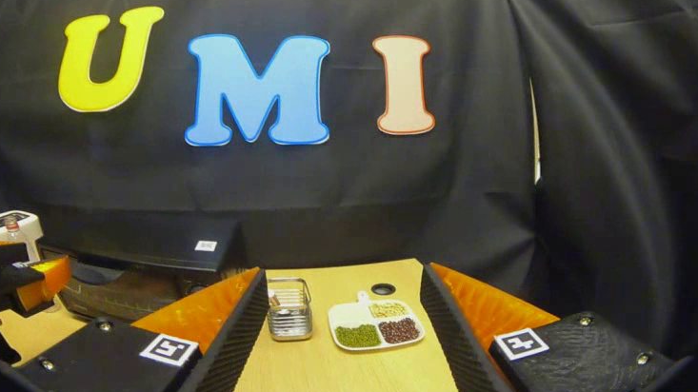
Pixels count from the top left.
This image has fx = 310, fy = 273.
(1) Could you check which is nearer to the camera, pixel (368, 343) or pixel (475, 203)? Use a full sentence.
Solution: For pixel (368, 343) versus pixel (475, 203), closer to the camera is pixel (368, 343).
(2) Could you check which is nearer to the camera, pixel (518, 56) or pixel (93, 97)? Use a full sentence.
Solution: For pixel (518, 56) versus pixel (93, 97), closer to the camera is pixel (93, 97).
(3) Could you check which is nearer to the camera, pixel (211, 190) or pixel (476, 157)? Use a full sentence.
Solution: For pixel (211, 190) versus pixel (476, 157), closer to the camera is pixel (211, 190).
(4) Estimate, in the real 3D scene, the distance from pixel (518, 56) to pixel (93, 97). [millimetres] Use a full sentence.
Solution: The direct distance between pixel (518, 56) and pixel (93, 97) works out to 1221 mm.
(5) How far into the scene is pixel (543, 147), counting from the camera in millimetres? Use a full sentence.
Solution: In this image, the depth of pixel (543, 147) is roughly 755 mm.
